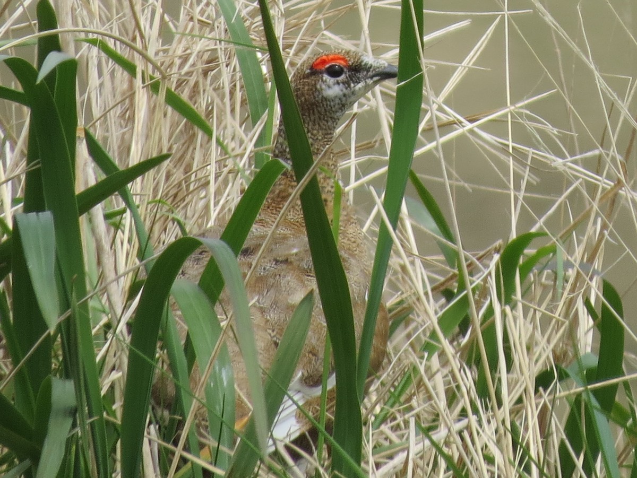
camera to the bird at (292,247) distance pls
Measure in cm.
70.7 cm

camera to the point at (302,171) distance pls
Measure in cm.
50.2 cm

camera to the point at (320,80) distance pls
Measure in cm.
75.6 cm

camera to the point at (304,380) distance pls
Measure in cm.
64.5 cm

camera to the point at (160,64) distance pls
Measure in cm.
77.4 cm

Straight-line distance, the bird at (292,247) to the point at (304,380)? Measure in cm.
9.2 cm

